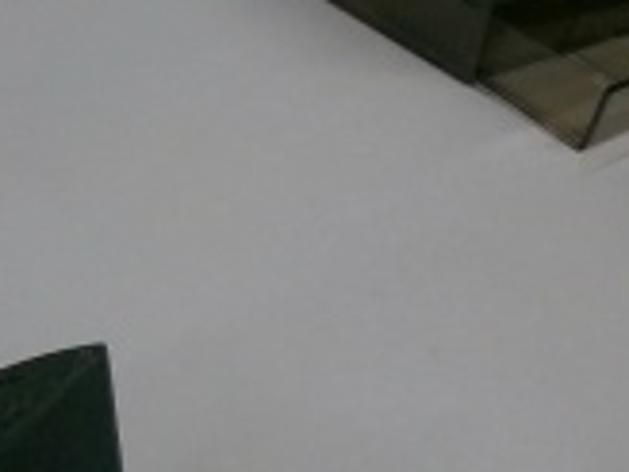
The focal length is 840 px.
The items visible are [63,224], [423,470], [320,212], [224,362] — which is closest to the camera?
[423,470]

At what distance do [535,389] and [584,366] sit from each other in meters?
0.02

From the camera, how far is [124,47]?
0.36 meters

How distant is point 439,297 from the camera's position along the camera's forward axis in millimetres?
265

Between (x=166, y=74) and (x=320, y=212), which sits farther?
(x=166, y=74)

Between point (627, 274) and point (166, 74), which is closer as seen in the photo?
point (627, 274)

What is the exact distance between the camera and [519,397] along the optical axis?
23.4 centimetres

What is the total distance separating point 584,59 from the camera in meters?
0.43

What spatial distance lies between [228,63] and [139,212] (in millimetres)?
109

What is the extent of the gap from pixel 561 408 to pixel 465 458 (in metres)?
0.04

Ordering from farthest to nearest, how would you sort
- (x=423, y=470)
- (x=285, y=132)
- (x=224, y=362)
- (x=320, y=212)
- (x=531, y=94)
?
(x=531, y=94) > (x=285, y=132) > (x=320, y=212) > (x=224, y=362) > (x=423, y=470)

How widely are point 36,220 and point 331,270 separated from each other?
0.09 m

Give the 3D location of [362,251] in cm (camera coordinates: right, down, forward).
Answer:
(1.7, 0.5, 27.8)

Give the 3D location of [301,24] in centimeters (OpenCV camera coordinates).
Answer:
(-0.4, -9.8, 40.7)

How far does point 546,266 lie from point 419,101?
0.11m

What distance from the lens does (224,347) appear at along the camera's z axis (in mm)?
236

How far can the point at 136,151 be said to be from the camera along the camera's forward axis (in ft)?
1.00

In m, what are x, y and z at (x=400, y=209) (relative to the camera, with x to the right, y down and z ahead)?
(0.032, -0.009, 0.300)

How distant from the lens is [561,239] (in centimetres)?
30.0

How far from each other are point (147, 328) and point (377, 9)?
0.748 ft

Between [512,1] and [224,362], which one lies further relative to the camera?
[512,1]

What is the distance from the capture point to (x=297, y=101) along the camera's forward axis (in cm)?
34.9

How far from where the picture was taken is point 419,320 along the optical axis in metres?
0.25
